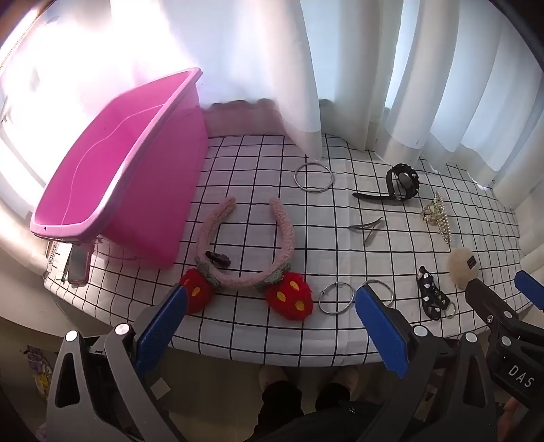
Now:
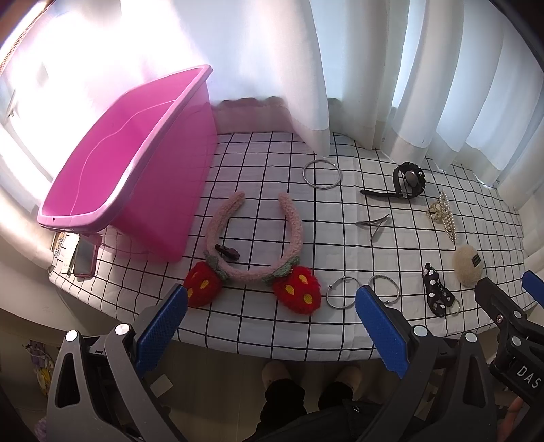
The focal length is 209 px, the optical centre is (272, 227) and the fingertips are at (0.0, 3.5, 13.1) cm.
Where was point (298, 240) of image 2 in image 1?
[290, 245]
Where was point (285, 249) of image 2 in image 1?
[277, 254]
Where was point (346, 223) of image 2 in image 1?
[338, 227]
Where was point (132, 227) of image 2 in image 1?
[123, 235]
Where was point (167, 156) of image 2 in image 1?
[156, 162]
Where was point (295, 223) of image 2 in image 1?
[286, 229]
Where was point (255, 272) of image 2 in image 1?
[246, 279]
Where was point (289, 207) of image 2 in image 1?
[280, 212]
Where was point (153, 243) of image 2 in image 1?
[144, 250]
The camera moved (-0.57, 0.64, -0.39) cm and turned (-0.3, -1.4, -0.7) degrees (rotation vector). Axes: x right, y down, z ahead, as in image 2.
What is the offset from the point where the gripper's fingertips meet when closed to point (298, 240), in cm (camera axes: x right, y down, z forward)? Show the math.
Same point in image 1: (290, 245)
Lens distortion: small
With the camera's turn undone = (290, 245) rotated by (0.3, 1.4, 0.7) degrees = (295, 244)
Shift in y = 244 - 240 = 4 px, too small to triangulate
Depth: about 28.5 cm
Right of the camera = (x - centre x) * depth / focal length = (298 - 272) * 28.5 / 209 = 3.5 cm
Down from the camera = (y - centre y) * depth / focal length = (240 - 227) * 28.5 / 209 = 1.8 cm
From the fingertips = (right, down, depth) - fingertips = (3.5, 1.8, 28.5) - (0.0, 3.5, 13.1) = (3.5, -1.7, 15.4) cm
Between the fingers? no
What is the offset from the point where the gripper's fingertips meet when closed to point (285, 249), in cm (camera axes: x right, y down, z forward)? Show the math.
Same point in image 1: (277, 254)
Lens distortion: small
With the camera's turn undone = (277, 254) rotated by (0.3, 1.4, 0.7) degrees = (282, 253)
Shift in y = 253 - 249 = 4 px, too small to triangulate
Depth: about 31.4 cm
Right of the camera = (x - centre x) * depth / focal length = (285 - 272) * 31.4 / 209 = 2.0 cm
Down from the camera = (y - centre y) * depth / focal length = (249 - 227) * 31.4 / 209 = 3.3 cm
From the fingertips = (right, down, depth) - fingertips = (2.0, 3.3, 31.4) - (0.0, 3.5, 13.1) = (2.0, -0.2, 18.3) cm
Between the fingers? no
